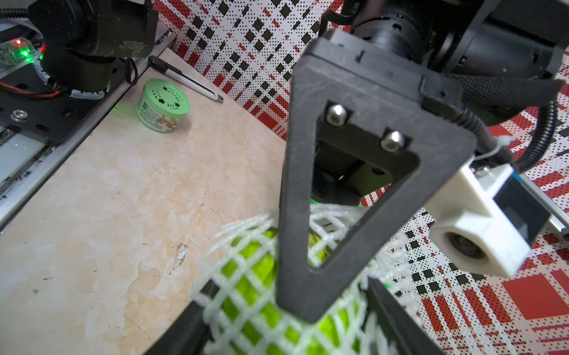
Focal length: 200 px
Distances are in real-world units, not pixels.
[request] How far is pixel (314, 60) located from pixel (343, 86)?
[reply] About 0.013 m.
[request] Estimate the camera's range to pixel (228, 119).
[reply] Close to 0.505 m.
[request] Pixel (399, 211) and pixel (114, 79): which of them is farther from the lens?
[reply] Pixel (114, 79) is more distant.
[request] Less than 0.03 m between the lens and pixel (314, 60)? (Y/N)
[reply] N
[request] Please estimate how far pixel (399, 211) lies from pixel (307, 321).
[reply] approx 0.045 m
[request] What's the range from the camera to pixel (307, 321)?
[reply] Depth: 0.064 m.
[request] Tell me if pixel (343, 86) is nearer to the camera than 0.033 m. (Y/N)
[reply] N
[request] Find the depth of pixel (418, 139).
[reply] Pixel (418, 139) sits about 0.065 m away.
